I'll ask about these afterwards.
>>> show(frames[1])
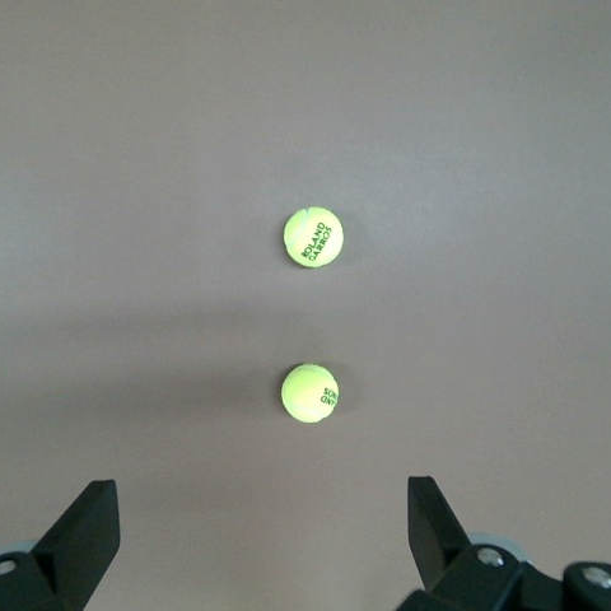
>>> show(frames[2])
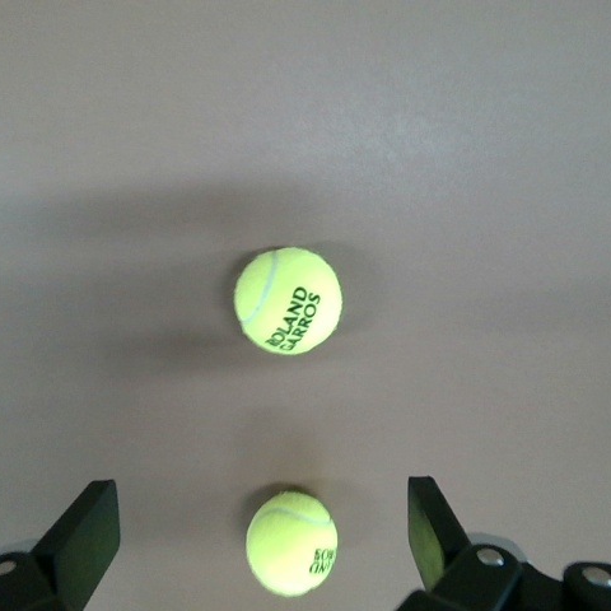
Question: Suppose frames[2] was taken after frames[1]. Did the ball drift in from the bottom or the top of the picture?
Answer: the top

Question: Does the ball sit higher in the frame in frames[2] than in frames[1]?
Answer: no

